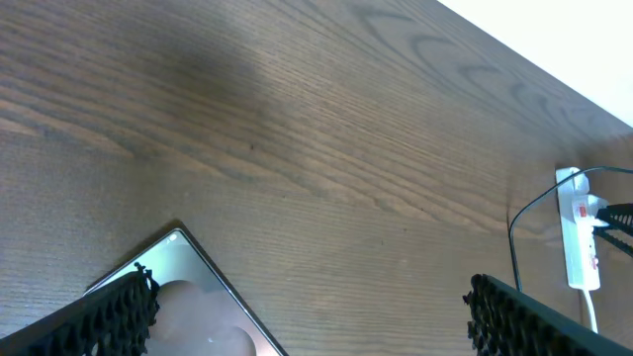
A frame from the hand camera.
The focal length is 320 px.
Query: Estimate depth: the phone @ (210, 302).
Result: ~25.3 cm
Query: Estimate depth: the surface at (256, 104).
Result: ~31.6 cm
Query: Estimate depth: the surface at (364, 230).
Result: ~35.2 cm
